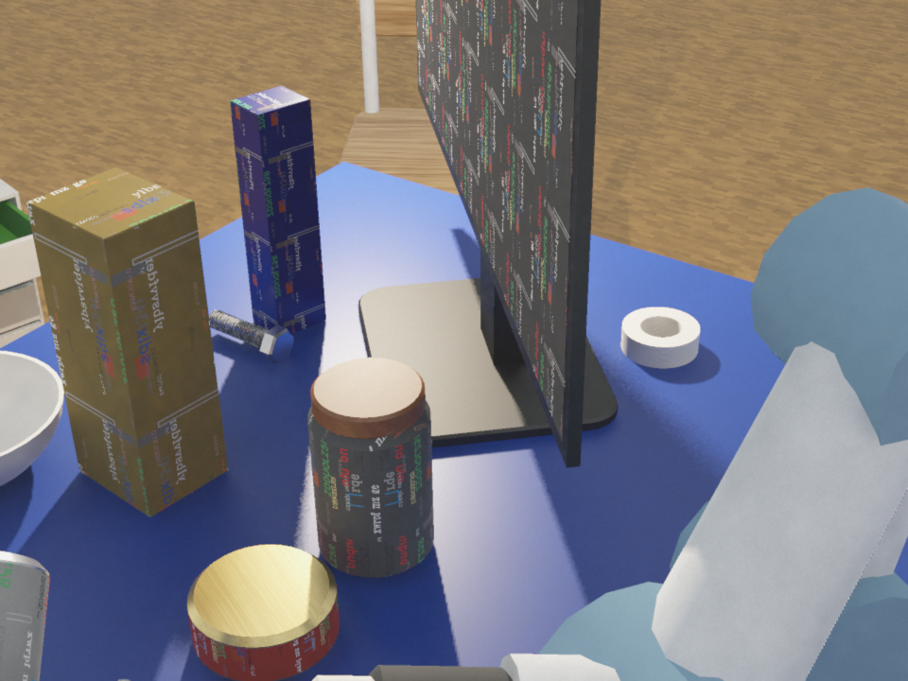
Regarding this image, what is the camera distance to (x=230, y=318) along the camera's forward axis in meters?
1.061

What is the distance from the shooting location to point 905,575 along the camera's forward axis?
0.826m

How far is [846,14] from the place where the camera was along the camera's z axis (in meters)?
4.556

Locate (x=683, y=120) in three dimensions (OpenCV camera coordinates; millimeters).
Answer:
(643, -616, 3796)

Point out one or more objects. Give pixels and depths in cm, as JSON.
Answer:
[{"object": "box", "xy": [131, 336], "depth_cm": 81.7}]

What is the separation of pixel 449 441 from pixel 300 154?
24.6 cm

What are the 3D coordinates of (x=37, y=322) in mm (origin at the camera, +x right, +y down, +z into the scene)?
(-790, -35, 2569)

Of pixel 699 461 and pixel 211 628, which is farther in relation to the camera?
pixel 699 461

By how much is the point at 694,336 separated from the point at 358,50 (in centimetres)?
345.0

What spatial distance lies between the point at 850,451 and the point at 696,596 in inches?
3.34

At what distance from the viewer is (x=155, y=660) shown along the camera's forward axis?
77.4 cm

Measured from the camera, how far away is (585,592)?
817 millimetres

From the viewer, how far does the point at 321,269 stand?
1068 mm

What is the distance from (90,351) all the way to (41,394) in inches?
5.24

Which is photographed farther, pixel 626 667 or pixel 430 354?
pixel 430 354

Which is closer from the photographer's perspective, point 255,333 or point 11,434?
point 11,434

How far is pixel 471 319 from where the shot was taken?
107.3 cm

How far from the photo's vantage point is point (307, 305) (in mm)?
1075
